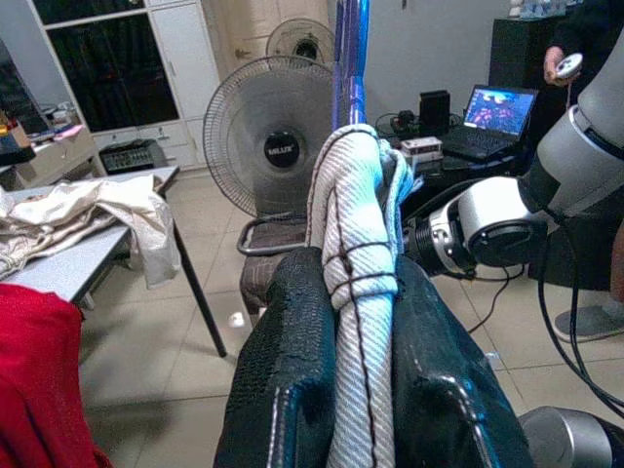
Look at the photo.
- camera distance the surface at (210, 315) minus the surface at (503, 207): 90.5 cm
- the floor fan seen at (278, 146) observed depth: 104.9 cm
- depth at the surface at (451, 242): 36.4 cm
- range to the surface at (539, 155): 31.5 cm
- distance from camera to the surface at (466, 202): 35.7 cm
